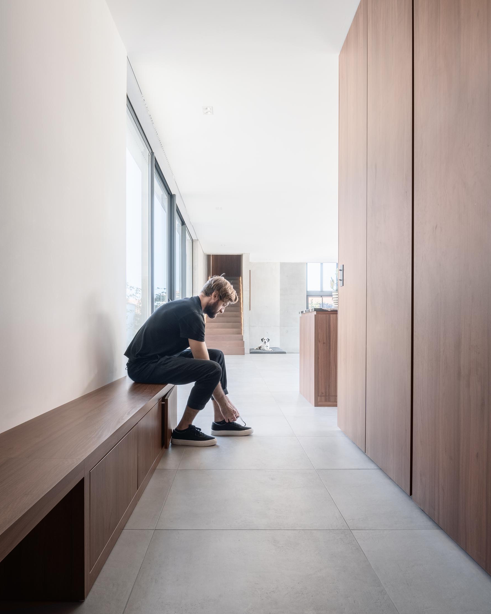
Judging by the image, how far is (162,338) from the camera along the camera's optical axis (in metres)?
2.75

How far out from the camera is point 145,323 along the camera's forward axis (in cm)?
277

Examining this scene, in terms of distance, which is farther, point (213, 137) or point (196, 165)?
point (196, 165)

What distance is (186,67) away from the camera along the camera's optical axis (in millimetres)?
3426

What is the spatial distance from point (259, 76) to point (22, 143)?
2.47 metres

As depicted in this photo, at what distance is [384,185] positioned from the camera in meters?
2.35

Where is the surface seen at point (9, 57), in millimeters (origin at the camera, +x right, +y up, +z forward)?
(-815, 863, 1535)

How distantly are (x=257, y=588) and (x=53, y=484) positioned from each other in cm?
68

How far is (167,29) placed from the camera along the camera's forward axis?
2.98m

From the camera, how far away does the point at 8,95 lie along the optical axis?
1.53 metres

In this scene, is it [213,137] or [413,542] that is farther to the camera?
[213,137]

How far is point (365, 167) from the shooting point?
8.81 ft

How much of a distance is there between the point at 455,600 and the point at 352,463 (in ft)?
3.98

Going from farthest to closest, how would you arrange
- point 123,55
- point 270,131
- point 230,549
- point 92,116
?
point 270,131 > point 123,55 > point 92,116 > point 230,549

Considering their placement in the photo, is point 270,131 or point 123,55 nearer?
point 123,55

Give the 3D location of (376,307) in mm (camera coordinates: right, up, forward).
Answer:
(710, -1, 2461)

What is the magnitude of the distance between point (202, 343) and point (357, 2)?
2.31 metres

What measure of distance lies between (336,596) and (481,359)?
2.74 ft

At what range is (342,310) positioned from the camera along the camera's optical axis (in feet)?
10.5

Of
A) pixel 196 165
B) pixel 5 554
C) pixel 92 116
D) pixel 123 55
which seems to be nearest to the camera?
pixel 5 554

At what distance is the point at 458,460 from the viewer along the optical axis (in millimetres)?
1580

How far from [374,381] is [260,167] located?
12.5 feet

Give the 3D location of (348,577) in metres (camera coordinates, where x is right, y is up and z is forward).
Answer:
(0.31, -0.82, 1.39)
